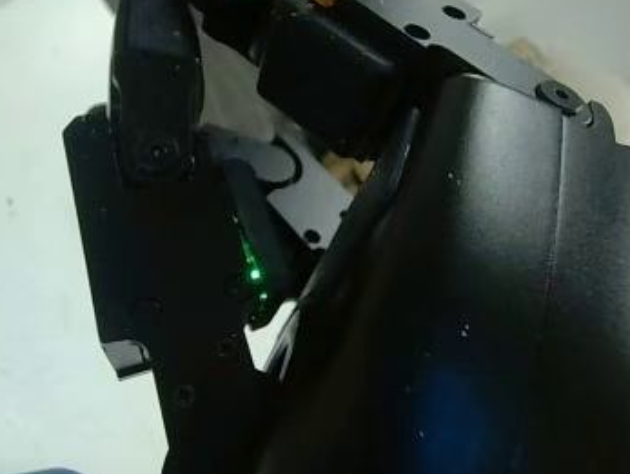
Judging by eye, the point at [120, 338] is 0.08 m from the camera.
Measured from the camera, the closer of the point at [69, 206] and the point at [178, 360] is the point at [178, 360].
Along the camera's viewing axis, the point at [391, 344] is 0.06 m out.
The 3D distance between the point at [135, 135] and the point at [120, 338] comes to 0.03 m.
The camera sees the point at [525, 451] at a depth of 0.06 m.
